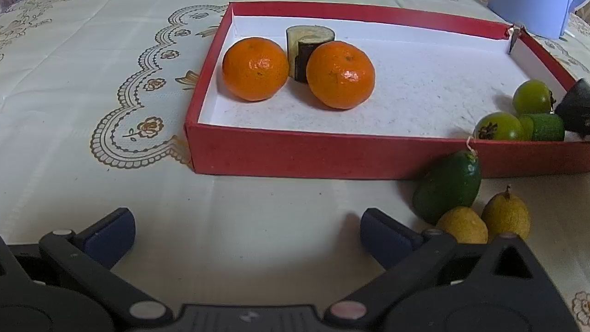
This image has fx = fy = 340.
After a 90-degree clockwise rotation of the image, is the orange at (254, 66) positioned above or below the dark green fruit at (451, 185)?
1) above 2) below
1
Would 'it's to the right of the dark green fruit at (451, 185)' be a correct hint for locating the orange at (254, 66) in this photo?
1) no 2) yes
1
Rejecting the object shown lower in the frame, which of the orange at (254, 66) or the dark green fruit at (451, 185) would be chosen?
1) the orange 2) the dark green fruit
1
